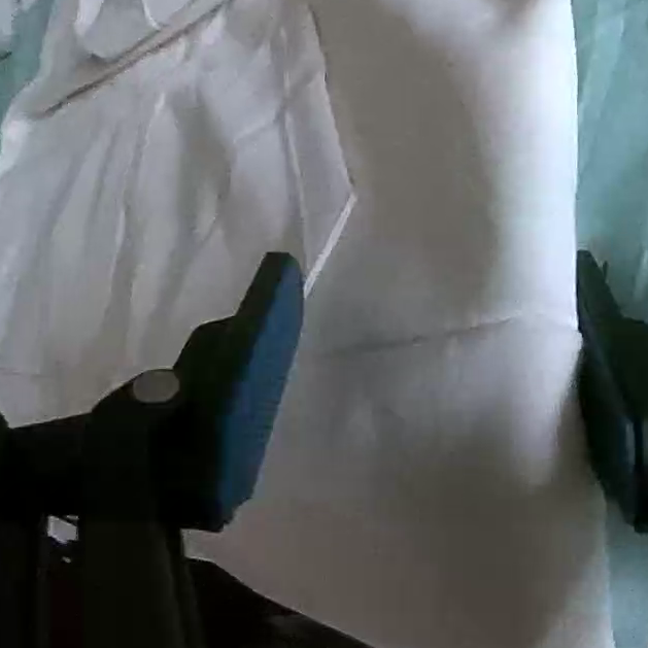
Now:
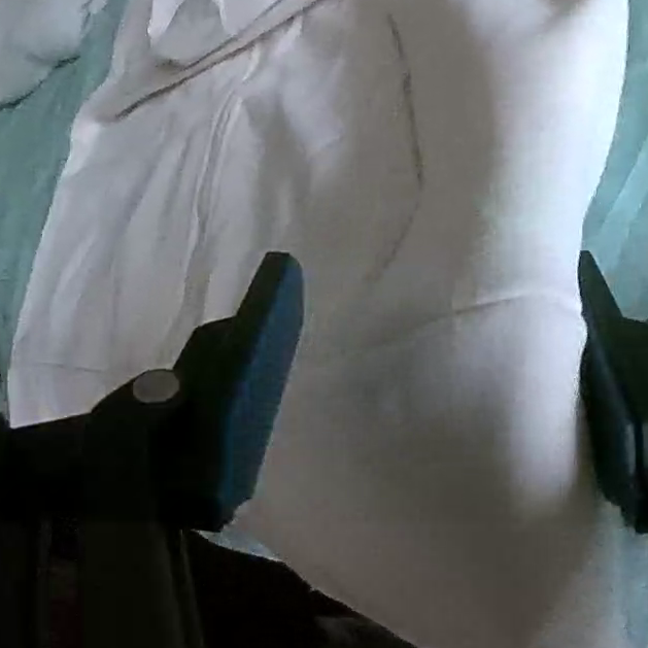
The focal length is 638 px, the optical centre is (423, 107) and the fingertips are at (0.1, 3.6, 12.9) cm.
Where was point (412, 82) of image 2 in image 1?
[331, 72]
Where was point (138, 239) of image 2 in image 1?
[67, 238]
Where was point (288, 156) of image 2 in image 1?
[211, 148]
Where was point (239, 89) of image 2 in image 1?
[163, 82]
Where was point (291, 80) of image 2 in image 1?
[212, 72]
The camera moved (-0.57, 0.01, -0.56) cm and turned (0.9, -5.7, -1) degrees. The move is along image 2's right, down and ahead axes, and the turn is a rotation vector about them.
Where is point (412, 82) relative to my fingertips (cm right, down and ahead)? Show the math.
Match in image 1: (331, 72)
Lens distortion: too large to triangulate
Depth by eye ≈ 20.1 cm
Right of the camera = (x - centre x) * depth / focal length = (412 - 423) * 20.1 / 638 = -0.3 cm
Down from the camera = (y - centre y) * depth / focal length = (82 - 107) * 20.1 / 638 = -0.8 cm
Offset = (right, down, depth) - fingertips = (-0.3, -0.8, 20.1) - (0.1, 3.6, 12.9) = (-0.4, -4.4, 7.2) cm
If I closed now, would that point be between the fingertips? no
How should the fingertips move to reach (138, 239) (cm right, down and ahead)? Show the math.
Match in image 1: (67, 238)
Lens distortion: too large to triangulate
Depth by eye ≈ 32.8 cm
Right of the camera ≈ -16.0 cm
Down from the camera ≈ 7.4 cm
Offset = (right, down, depth) - fingertips = (-16.0, 7.4, 32.8) - (0.1, 3.6, 12.9) = (-16.1, 3.8, 19.9) cm
If I closed now, would that point be between the fingertips? no
